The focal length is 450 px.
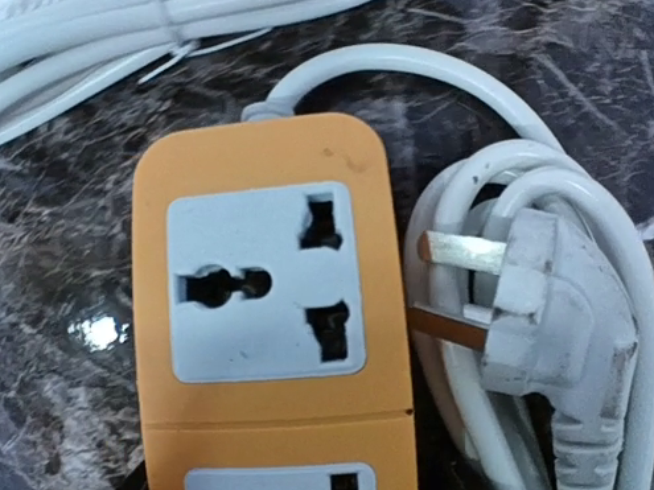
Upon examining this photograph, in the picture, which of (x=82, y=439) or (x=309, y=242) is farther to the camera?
(x=82, y=439)

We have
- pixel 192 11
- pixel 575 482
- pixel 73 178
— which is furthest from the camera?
pixel 73 178

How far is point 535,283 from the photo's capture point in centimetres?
7.3

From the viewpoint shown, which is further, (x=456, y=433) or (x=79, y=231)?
(x=79, y=231)

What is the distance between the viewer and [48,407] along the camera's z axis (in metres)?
0.11

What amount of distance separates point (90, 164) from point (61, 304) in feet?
0.14

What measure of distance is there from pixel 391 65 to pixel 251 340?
78 mm

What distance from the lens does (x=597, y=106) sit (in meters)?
0.11

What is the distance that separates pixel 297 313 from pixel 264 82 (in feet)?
0.24

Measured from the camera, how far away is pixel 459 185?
9.0cm

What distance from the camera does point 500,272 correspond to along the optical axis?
7.9cm

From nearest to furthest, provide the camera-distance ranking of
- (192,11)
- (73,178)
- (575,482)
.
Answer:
1. (575,482)
2. (192,11)
3. (73,178)

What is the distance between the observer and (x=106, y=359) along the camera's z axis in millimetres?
108

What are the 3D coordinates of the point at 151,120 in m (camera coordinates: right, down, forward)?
(-0.050, -0.036, 0.120)

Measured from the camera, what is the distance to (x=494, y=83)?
0.11 metres

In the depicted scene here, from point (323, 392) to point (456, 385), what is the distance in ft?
0.09

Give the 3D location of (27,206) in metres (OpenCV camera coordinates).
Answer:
(-0.092, -0.012, 0.119)

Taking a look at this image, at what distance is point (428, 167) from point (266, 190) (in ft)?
0.16

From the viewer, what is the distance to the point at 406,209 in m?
0.11

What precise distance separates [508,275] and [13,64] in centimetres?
12.2

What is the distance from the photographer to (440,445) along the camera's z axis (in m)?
0.09

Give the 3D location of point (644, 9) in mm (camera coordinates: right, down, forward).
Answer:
(111, -81, 117)

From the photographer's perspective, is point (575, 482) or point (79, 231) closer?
point (575, 482)
